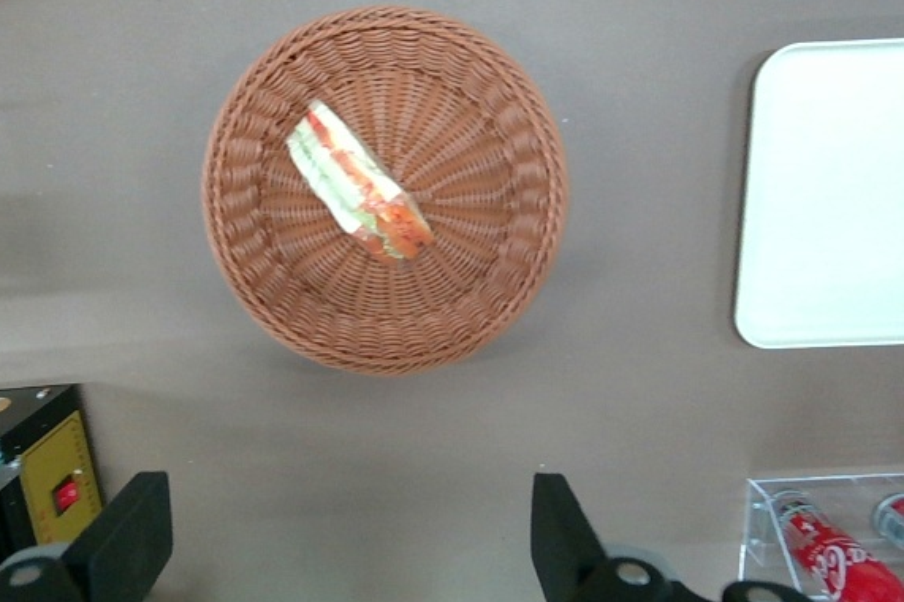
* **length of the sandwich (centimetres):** 14.4
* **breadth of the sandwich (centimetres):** 4.8
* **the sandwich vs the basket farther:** basket
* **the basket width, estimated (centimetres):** 29.1
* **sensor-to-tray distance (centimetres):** 54.2
